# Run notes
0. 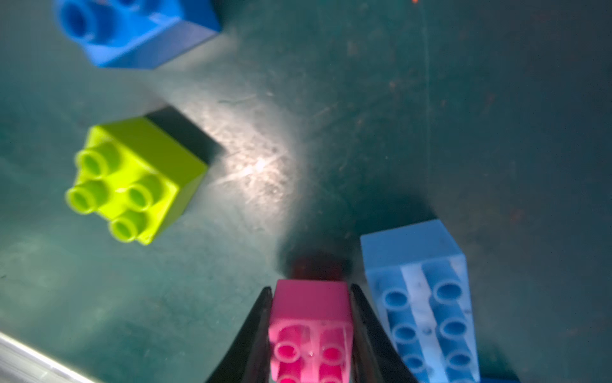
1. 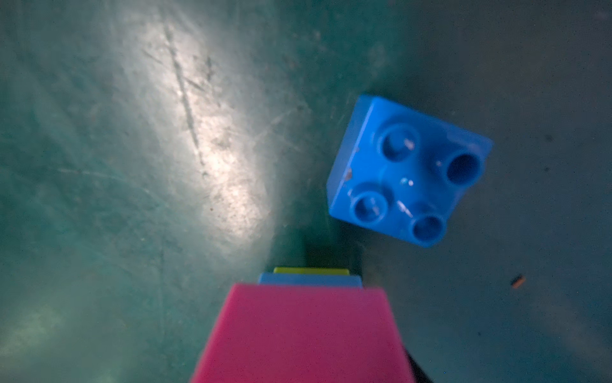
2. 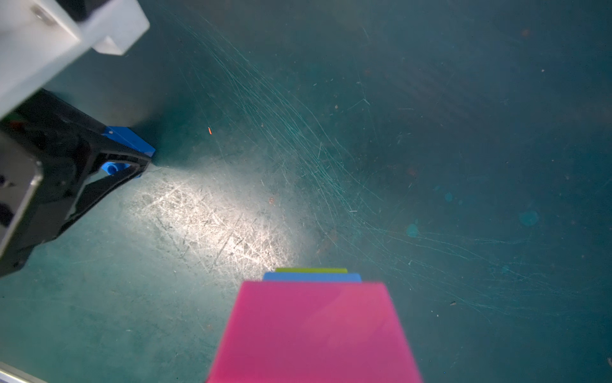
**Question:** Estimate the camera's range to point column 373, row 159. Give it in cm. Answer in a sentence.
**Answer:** From the viewpoint of this photo, point column 373, row 159 is 20.2 cm away.

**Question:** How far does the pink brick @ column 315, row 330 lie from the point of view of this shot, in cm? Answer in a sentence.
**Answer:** The camera sees the pink brick @ column 315, row 330 at a depth of 5.2 cm.

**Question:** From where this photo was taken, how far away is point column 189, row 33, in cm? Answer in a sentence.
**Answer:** The z-distance from the camera to point column 189, row 33 is 18.0 cm.

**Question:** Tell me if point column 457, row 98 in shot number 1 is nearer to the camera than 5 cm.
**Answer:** No.

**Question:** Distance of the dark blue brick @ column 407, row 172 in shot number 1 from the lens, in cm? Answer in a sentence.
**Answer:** By my estimate, the dark blue brick @ column 407, row 172 in shot number 1 is 5.4 cm from the camera.

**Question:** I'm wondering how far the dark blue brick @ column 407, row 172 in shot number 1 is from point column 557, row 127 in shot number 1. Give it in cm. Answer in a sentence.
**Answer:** As the crow flies, point column 557, row 127 in shot number 1 to the dark blue brick @ column 407, row 172 in shot number 1 is 5.6 cm.

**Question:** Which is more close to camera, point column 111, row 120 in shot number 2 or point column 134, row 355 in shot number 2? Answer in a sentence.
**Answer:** Looking at point column 111, row 120 in shot number 2 and point column 134, row 355 in shot number 2, what sits nearer the lens is point column 111, row 120 in shot number 2.

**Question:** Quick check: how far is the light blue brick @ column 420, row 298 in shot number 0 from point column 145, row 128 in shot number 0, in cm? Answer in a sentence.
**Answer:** The estimated distance from point column 145, row 128 in shot number 0 to the light blue brick @ column 420, row 298 in shot number 0 is 11.5 cm.

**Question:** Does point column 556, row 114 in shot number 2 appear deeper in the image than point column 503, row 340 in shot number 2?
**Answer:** No.

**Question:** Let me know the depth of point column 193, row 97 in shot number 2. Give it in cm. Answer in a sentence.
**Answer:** The range from the camera to point column 193, row 97 in shot number 2 is 18.9 cm.

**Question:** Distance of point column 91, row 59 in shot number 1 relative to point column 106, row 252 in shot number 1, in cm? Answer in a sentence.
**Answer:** The direct distance between point column 106, row 252 in shot number 1 and point column 91, row 59 in shot number 1 works out to 7.2 cm.

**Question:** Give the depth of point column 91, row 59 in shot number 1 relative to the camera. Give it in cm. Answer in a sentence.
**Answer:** The picture puts point column 91, row 59 in shot number 1 at a depth of 6.6 cm.

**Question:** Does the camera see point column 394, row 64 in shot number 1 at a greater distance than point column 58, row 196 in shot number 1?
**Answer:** No.

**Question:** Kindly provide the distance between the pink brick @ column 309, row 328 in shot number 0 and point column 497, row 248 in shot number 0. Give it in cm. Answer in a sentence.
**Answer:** The pink brick @ column 309, row 328 in shot number 0 and point column 497, row 248 in shot number 0 are 8.1 cm apart.

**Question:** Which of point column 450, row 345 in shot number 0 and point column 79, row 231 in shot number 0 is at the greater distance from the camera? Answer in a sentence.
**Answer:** Of point column 450, row 345 in shot number 0 and point column 79, row 231 in shot number 0, the more distant from the viewpoint is point column 79, row 231 in shot number 0.

